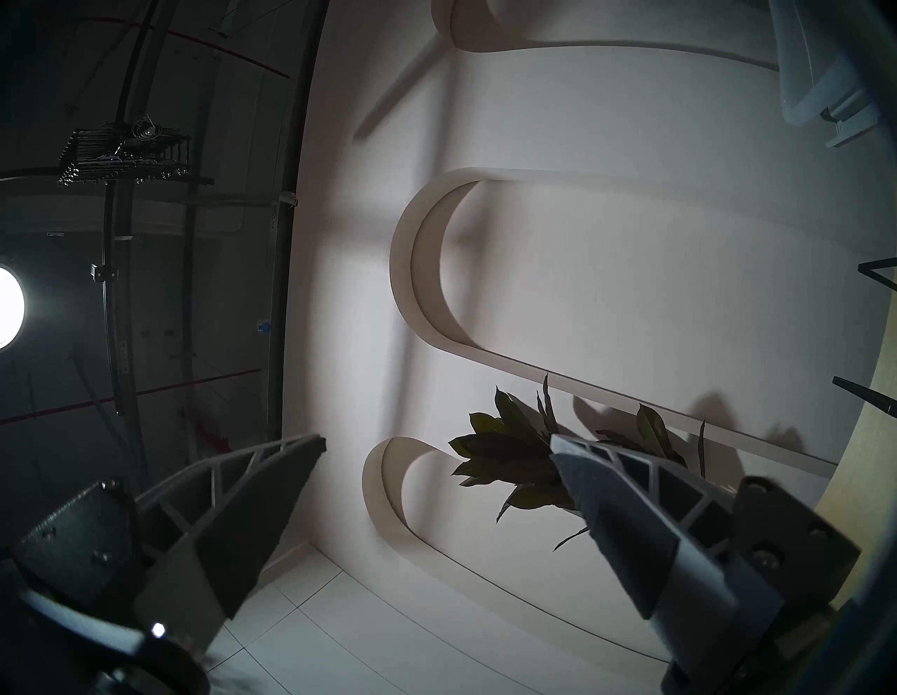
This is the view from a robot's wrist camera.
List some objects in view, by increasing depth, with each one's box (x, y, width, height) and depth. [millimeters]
1. green leafy plant: [449, 375, 255, 148], 1146 mm
2. black metal pipe: [266, 0, 63, 440], 1712 mm
3. black metal pipe: [107, 180, 42, 304], 2665 mm

